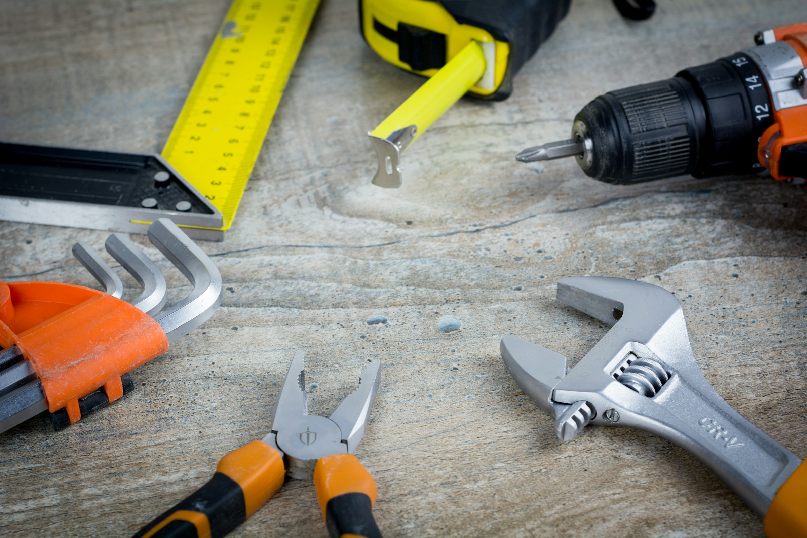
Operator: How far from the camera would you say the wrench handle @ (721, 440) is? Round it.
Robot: Roughly 32 cm
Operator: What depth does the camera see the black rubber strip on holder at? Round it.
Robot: Roughly 34 cm
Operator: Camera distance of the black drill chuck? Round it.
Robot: Roughly 39 cm
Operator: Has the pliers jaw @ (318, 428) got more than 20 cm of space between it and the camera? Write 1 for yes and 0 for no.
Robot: 1
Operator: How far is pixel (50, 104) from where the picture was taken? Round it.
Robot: Roughly 48 cm
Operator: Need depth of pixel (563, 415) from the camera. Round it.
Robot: Roughly 33 cm
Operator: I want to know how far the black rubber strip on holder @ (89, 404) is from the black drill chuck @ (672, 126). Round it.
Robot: Roughly 24 cm
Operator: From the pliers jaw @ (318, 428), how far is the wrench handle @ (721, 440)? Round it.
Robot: Roughly 13 cm
